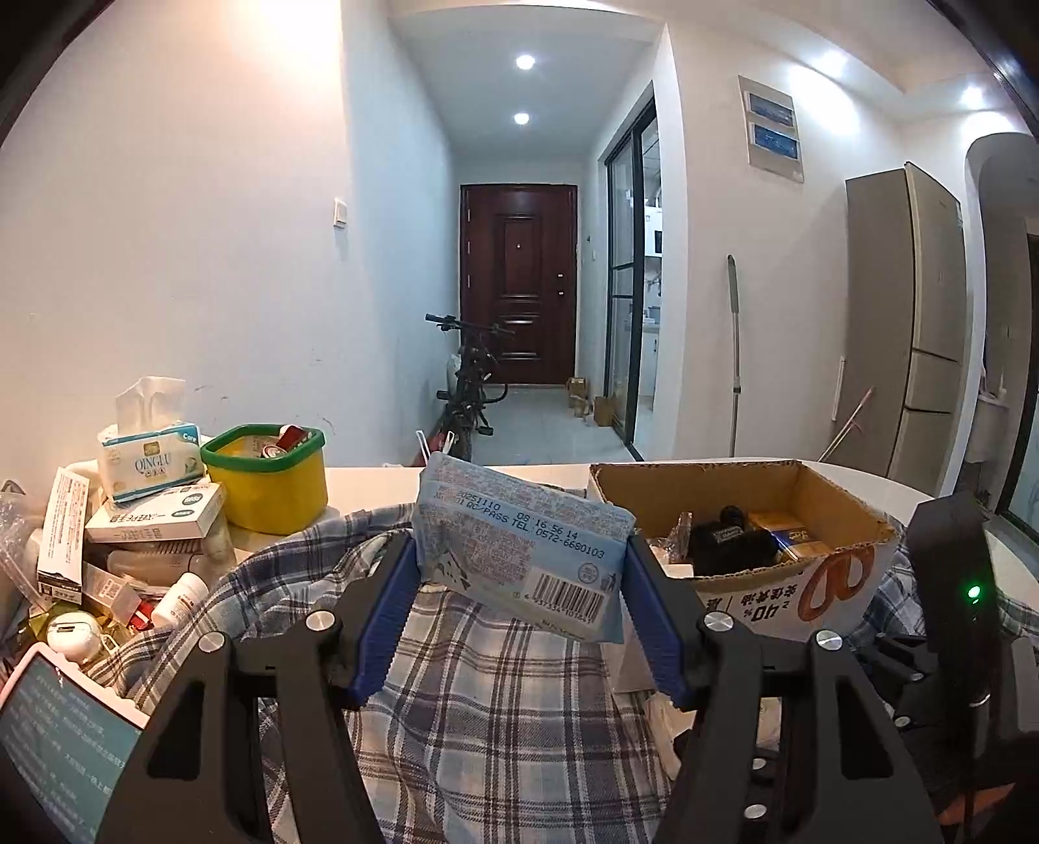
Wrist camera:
Prompt: Confirm or deny: the light-blue wipes packet seen at 536,552 is wider than 8 centimetres.
Response: no

Prompt: distance camera the plaid cloth seen at 495,731
In cm, please. Digits only.
Response: 17.9

Prompt: How far does the camera sit from the light-blue wipes packet seen at 536,552 in cm? Digits only.
Response: 10.7

Prompt: What would a ruler say the light-blue wipes packet seen at 536,552 is, lengthwise in cm? Digits only.
Response: 6.3

Prompt: distance from camera to the box seen at 791,599 in cm? Digits only.
Response: 18.1

